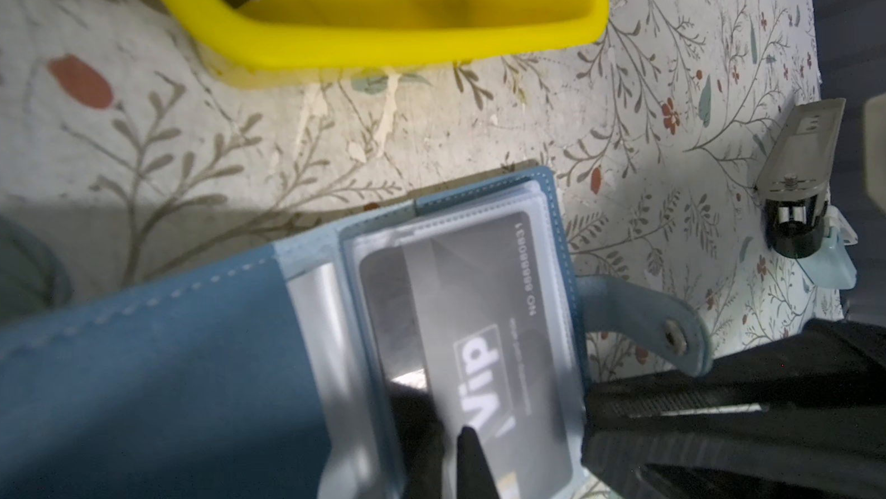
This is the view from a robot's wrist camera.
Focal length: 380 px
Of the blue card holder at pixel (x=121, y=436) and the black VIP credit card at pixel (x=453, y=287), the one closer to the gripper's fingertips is the black VIP credit card.
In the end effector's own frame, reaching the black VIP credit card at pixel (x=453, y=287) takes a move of 0.2 cm right, 3.4 cm up and 1.7 cm forward.
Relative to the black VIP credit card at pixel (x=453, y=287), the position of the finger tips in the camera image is lower.
